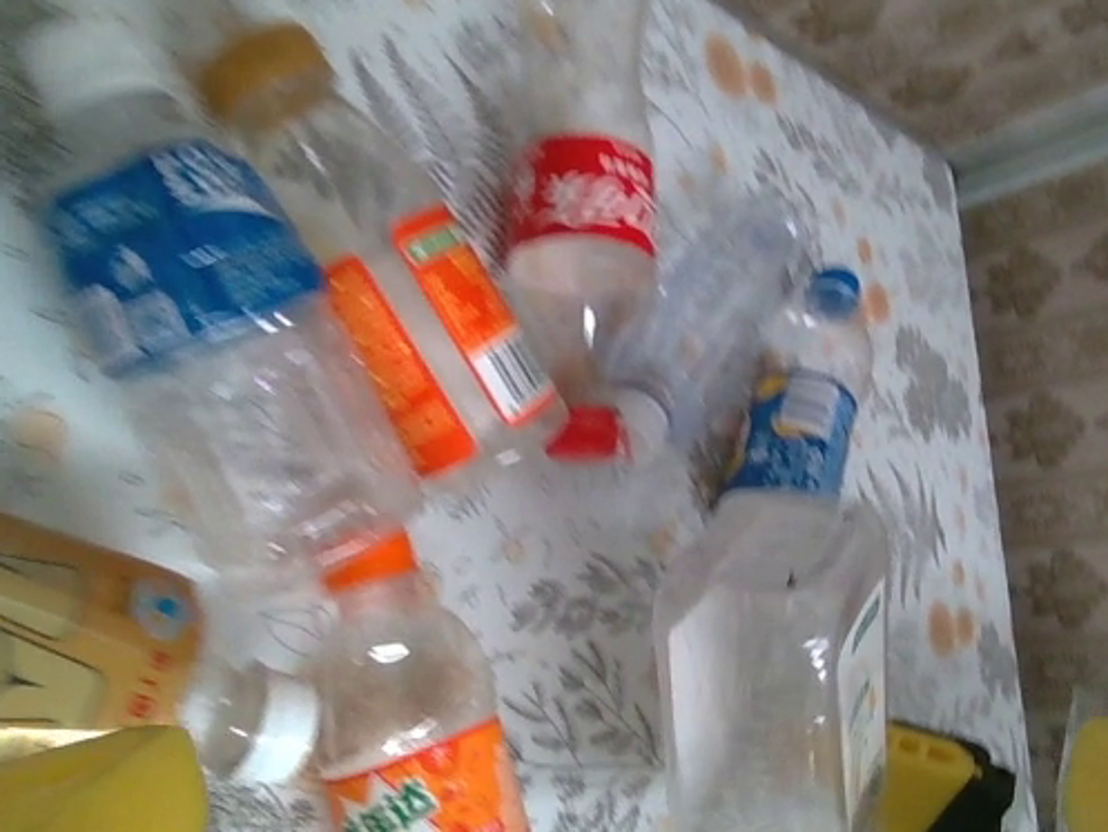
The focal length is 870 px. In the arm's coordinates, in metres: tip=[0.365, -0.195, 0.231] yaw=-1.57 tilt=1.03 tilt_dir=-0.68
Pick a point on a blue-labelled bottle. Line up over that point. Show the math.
Blue-labelled bottle: pixel (195, 282)
Spot straight below the gripper: (69, 723)
Offset right in the image: about -0.002 m
Offset up in the image: about 0.109 m
Image right, in the arm's axes = (cos(yaw), sin(yaw)) = (cos(-1.57), sin(-1.57)) = (0.001, -1.000)
Image up, in the arm's axes = (-sin(yaw), cos(yaw)) = (1.000, 0.001)
Move = offset right * image right + offset up * image up = -0.002 * (0.001, -1.000) + 0.109 * (1.000, 0.001) = (0.109, 0.002) m
Goal = tip + move = (0.365, -0.195) + (0.109, 0.002) = (0.474, -0.193) m
Length of the move = sqrt(0.109^2 + 0.002^2) = 0.109 m
Already lined up (within 0.02 m)? 0.109 >= 0.02, so no
